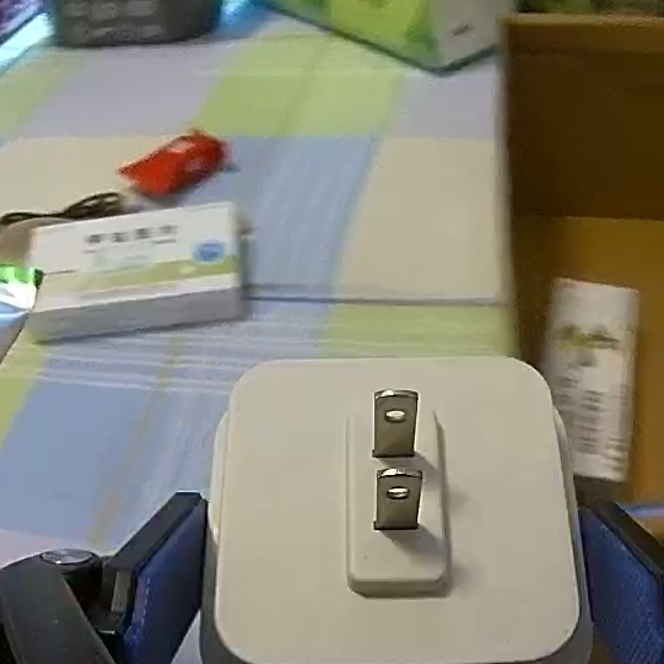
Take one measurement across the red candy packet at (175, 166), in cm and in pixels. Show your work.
Real span ≈ 6.4 cm
Edges: (135, 188), (221, 141)
Apparent span = √((221 - 135)² + (188 - 141)²) = 98 px
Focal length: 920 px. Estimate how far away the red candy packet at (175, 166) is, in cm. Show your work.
Distance = focal length · real span / apparent span = 920 · 6.4 / 98 = 60.1 cm
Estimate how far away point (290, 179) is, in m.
0.588
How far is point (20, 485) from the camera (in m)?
0.393
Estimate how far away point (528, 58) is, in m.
0.473
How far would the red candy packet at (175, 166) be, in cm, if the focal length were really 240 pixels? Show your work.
Distance = focal length · real span / apparent span = 240 · 6.4 / 98 = 15.7 cm
